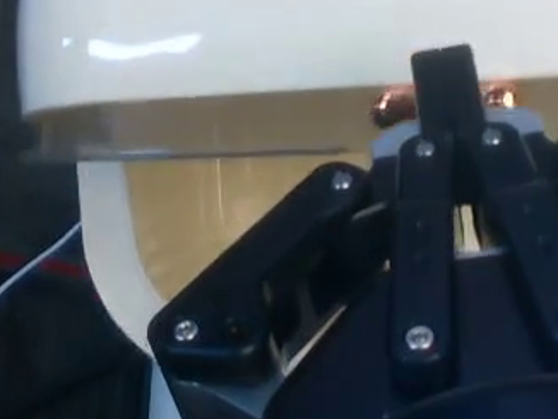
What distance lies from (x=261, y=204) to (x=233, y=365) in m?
0.416

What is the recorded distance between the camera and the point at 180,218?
0.517 m

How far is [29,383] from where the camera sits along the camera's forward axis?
1.485m

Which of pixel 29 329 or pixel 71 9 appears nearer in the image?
pixel 71 9

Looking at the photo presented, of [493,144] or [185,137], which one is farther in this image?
[185,137]

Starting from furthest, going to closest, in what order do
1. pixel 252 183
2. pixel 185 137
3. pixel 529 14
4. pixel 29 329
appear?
1. pixel 29 329
2. pixel 252 183
3. pixel 185 137
4. pixel 529 14

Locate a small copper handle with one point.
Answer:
(500, 91)

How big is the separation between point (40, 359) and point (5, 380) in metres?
0.062

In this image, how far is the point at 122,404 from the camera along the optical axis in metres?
1.452

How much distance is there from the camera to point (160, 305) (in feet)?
1.525

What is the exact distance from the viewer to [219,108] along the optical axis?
1.029ft

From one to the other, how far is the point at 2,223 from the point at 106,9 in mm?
1237

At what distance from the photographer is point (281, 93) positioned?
1.000ft

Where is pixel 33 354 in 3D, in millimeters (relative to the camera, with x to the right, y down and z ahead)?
(-347, 206, 1482)

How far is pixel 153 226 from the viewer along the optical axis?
1.588 ft

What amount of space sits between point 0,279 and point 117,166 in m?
1.089

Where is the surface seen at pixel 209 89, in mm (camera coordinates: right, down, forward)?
(-20, -35, 311)

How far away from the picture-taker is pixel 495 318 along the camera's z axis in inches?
5.86
